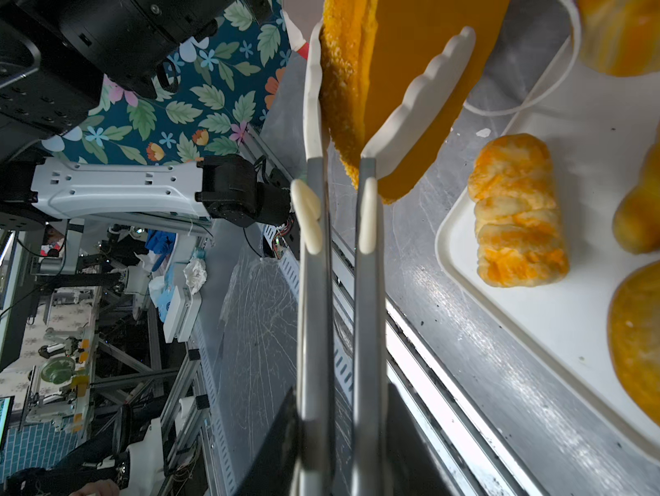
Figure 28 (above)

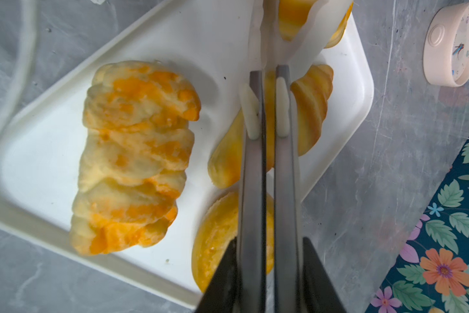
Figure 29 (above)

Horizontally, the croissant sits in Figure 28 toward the right.
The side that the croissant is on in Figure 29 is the left.
